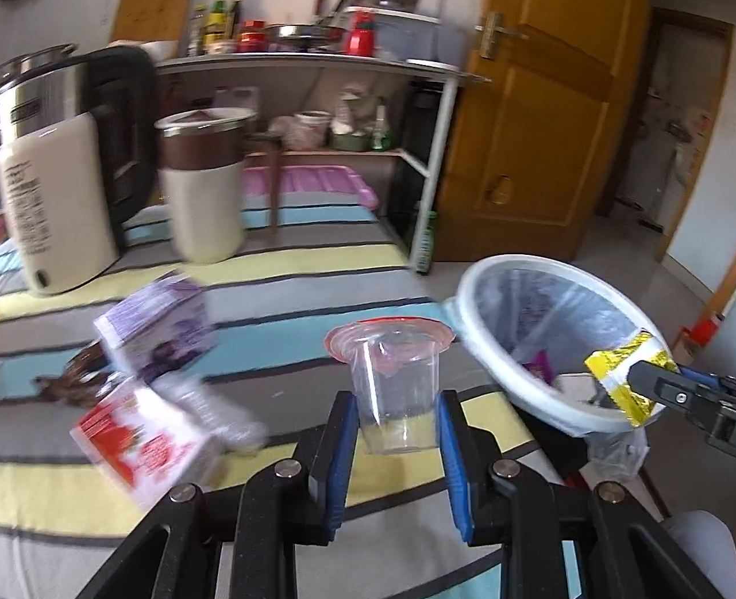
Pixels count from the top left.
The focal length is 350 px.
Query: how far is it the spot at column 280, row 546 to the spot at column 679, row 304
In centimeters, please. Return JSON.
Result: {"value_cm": 235.4}
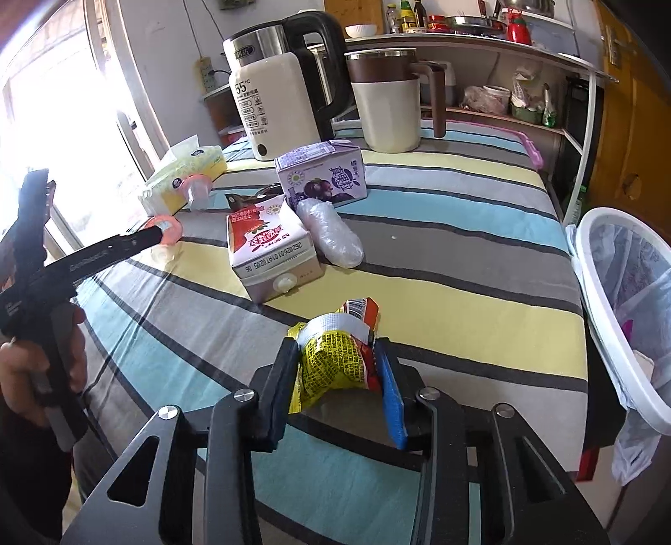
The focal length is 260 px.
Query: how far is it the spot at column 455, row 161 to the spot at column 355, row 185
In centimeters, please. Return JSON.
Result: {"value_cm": 13.8}
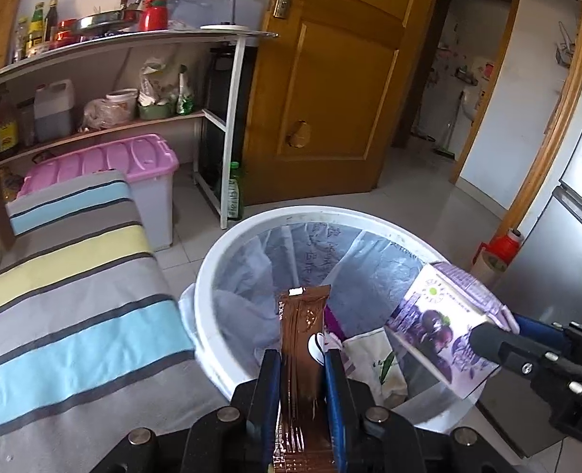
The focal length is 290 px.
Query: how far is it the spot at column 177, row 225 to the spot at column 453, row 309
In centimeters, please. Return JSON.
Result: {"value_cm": 109.7}
